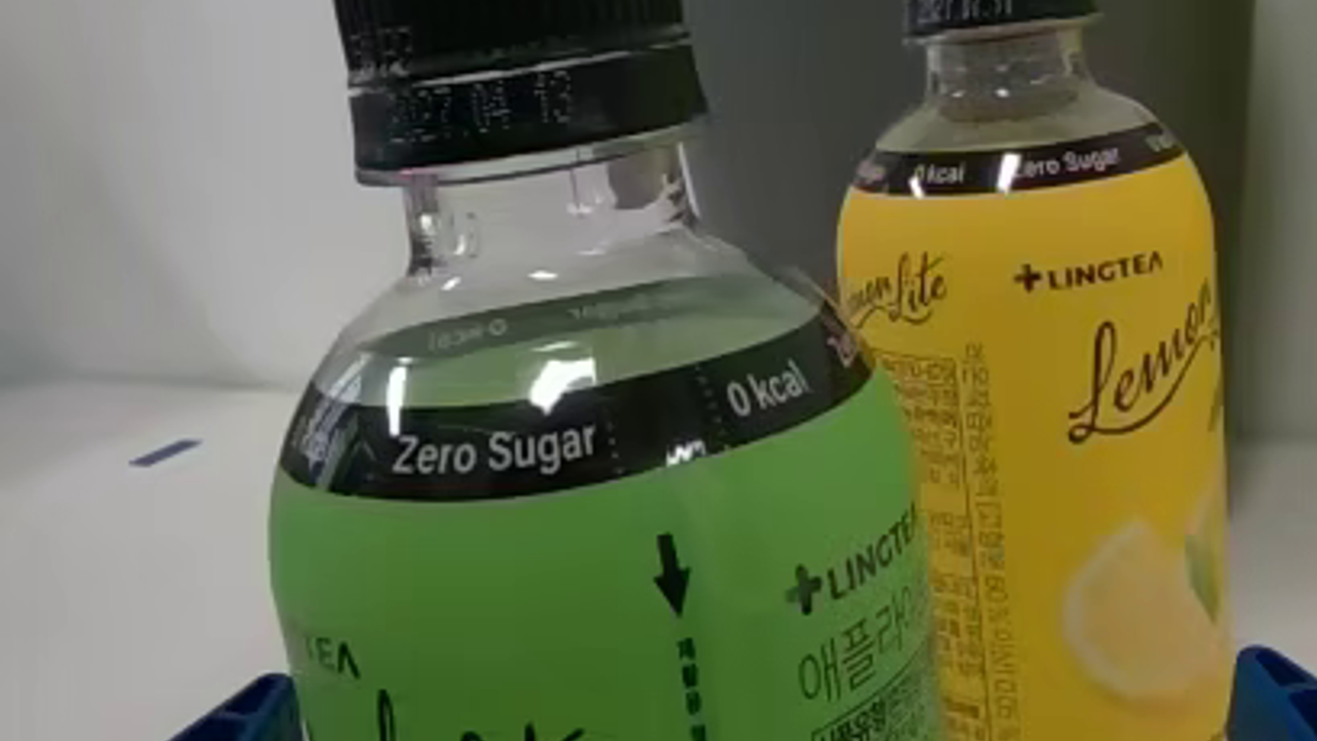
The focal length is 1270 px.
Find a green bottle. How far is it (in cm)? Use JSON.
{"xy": [603, 610], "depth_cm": 9.6}
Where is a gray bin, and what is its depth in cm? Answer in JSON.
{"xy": [790, 1], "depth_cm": 33.3}
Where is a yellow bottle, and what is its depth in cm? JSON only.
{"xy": [1044, 298], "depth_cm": 18.9}
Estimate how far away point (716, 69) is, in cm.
36.3
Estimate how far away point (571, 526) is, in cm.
9.7
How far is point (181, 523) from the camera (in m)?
0.574
